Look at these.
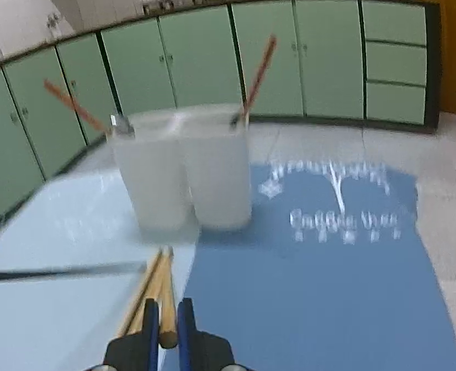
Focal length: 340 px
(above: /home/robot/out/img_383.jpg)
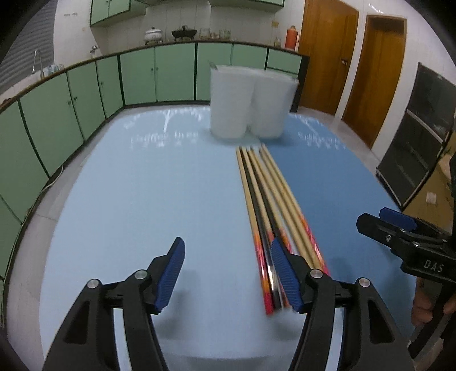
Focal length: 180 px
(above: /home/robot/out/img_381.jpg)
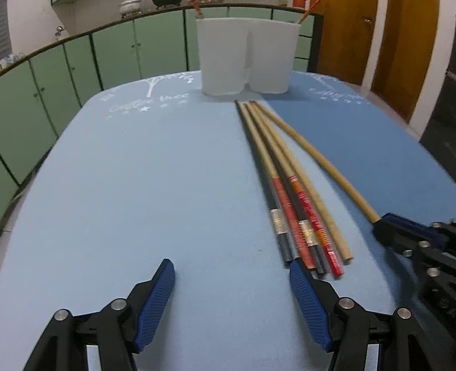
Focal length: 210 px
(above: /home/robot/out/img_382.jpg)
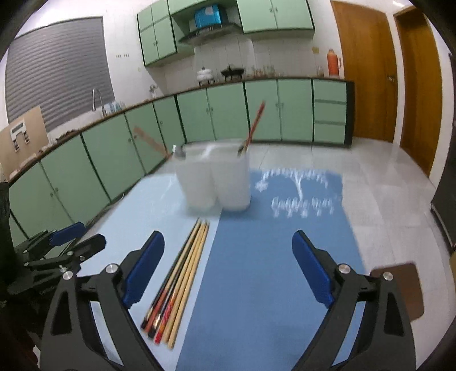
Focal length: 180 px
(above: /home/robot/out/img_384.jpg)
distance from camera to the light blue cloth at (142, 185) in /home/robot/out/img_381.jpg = 20.6 cm
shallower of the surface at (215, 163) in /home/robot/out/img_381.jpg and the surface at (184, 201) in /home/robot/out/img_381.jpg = the surface at (184, 201) in /home/robot/out/img_381.jpg
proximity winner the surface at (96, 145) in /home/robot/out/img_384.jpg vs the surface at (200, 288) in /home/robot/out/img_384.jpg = the surface at (200, 288) in /home/robot/out/img_384.jpg
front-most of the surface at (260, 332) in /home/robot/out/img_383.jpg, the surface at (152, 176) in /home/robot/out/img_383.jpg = the surface at (260, 332) in /home/robot/out/img_383.jpg
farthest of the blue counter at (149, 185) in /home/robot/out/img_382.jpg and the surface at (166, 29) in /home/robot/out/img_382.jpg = the surface at (166, 29) in /home/robot/out/img_382.jpg
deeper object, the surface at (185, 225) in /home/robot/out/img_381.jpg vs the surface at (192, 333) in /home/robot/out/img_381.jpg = the surface at (185, 225) in /home/robot/out/img_381.jpg
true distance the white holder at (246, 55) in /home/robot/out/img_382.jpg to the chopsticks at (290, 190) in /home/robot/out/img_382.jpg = 22.5 cm
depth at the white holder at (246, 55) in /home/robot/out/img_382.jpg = 27.0 cm
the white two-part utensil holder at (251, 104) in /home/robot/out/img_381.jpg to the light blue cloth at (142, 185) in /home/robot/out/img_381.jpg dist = 21.4 cm
